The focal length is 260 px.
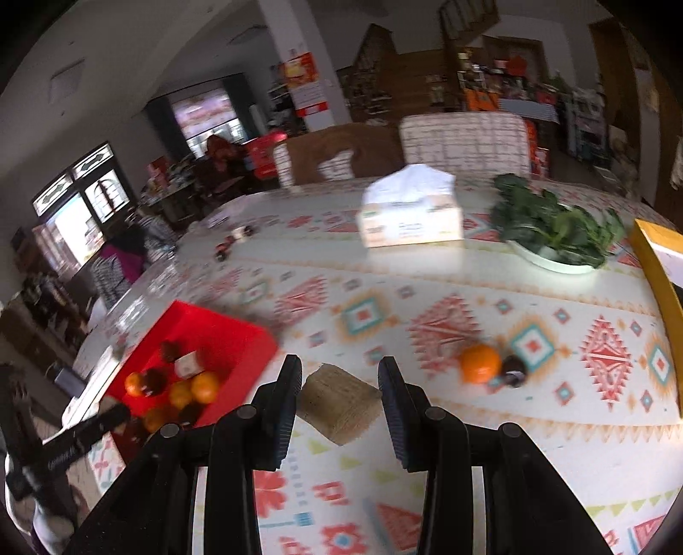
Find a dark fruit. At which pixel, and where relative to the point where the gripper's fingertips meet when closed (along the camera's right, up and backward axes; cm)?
[514, 371], offset (13.9, -2.4, -3.8)

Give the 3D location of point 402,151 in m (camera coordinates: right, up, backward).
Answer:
(0.217, 0.479, -0.764)

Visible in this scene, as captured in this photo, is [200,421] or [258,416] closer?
[258,416]

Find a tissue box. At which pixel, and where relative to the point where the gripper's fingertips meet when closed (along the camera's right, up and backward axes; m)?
(409,218), offset (0.094, 0.137, -0.197)

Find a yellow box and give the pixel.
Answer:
(657, 264)

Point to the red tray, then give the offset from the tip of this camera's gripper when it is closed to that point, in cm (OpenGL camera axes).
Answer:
[239,337], offset (-12.8, -1.8, -18.9)

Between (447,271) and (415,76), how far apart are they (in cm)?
387.1

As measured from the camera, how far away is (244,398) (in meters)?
0.246

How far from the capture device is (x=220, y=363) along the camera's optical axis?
294 millimetres

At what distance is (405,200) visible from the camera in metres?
0.343

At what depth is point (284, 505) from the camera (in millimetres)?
159

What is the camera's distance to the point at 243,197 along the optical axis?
88.7 centimetres

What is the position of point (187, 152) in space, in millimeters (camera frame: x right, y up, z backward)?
(-3262, 3105, -4404)

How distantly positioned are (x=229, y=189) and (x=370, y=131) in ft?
9.314

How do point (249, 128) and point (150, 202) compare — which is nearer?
point (150, 202)

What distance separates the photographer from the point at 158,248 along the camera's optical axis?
1.014 meters

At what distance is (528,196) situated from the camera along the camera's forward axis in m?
0.264

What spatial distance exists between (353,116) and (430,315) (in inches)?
130.83

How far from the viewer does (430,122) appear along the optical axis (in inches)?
25.29

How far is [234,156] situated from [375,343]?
3777mm

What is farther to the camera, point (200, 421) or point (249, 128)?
point (249, 128)
